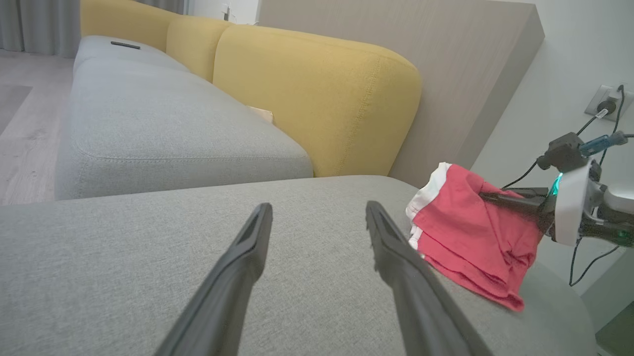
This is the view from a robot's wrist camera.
Q1. farther from camera: pixel [428, 13] or pixel [313, 204]? Answer in a sentence.
A1. Pixel [428, 13] is the farther one.

Q2. What's the range from the camera to pixel [397, 120] in m? Tell me briefly.
A2. Roughly 0.76 meters.

Q3. Which one is deeper in the image, pixel [305, 203] or pixel [407, 102]? Answer in a sentence.
A3. That's pixel [407, 102].

